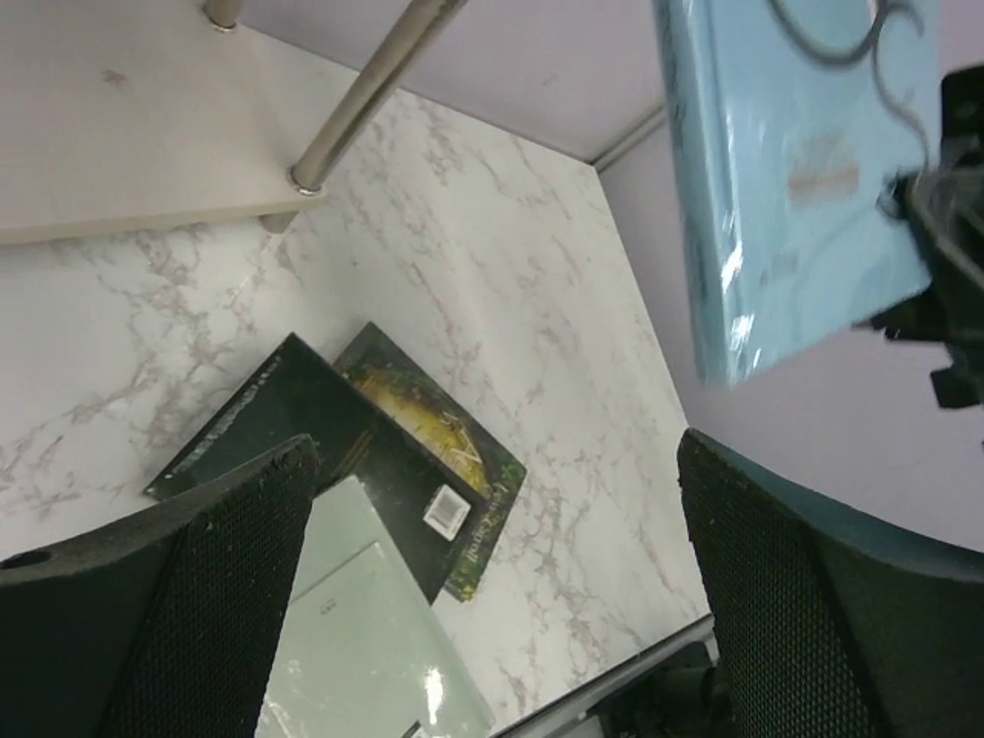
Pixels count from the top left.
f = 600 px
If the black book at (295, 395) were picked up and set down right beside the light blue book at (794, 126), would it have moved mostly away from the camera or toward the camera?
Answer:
toward the camera
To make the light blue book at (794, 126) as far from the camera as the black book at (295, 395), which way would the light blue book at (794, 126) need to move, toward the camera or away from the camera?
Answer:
away from the camera
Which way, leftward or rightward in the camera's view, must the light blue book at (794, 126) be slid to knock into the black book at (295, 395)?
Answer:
leftward
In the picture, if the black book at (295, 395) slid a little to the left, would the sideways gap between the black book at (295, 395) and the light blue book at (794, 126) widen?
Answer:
yes
